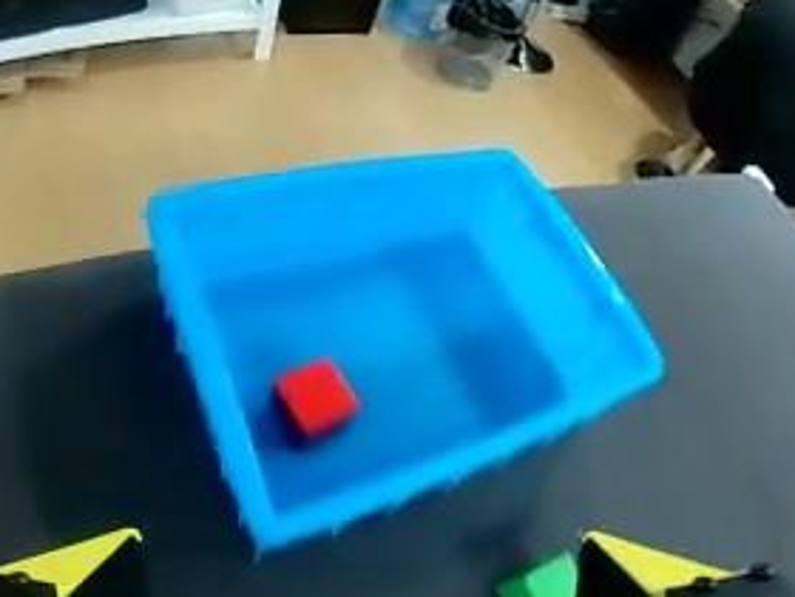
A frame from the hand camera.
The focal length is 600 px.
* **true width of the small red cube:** 3.4cm
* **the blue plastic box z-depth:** 37.0cm
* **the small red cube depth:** 26.9cm
